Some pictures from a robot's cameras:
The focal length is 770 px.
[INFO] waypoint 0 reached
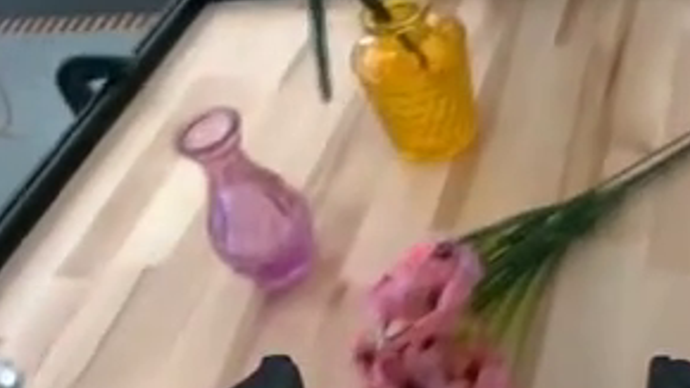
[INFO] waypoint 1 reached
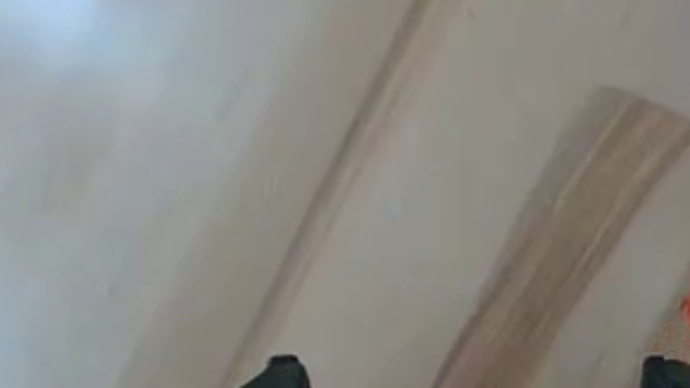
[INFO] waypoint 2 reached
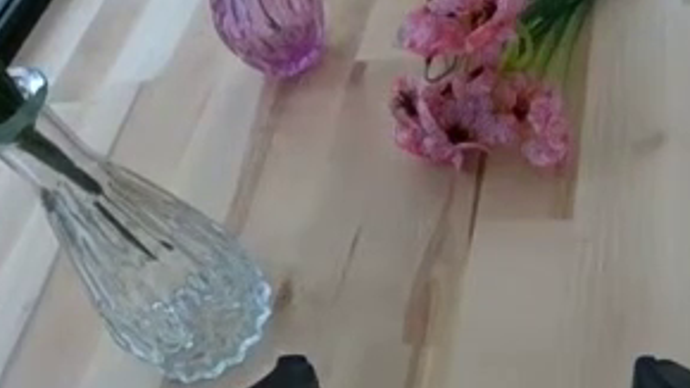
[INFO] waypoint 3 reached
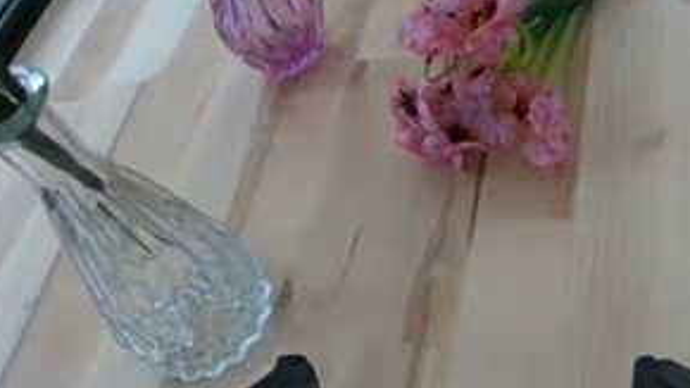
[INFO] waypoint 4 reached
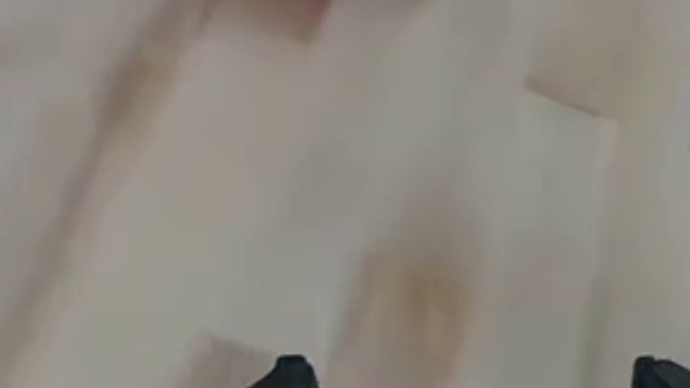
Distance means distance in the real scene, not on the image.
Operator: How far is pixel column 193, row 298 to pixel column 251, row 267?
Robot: 2.2 centimeters
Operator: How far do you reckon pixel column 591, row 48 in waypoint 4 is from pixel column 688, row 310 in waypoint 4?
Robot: 12.4 centimeters
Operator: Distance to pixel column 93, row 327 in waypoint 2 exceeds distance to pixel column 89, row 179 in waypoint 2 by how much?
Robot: 10.3 centimeters
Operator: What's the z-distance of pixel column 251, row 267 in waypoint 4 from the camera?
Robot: 27.2 centimeters
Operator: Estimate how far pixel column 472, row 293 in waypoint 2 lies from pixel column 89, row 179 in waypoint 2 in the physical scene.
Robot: 15.6 centimeters
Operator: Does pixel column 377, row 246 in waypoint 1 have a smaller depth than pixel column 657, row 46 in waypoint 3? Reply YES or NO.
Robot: YES
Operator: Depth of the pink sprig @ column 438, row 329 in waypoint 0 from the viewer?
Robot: 34.0 centimeters
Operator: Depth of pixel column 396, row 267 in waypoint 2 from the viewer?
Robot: 34.4 centimeters
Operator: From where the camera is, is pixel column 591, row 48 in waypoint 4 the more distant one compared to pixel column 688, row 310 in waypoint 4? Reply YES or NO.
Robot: YES
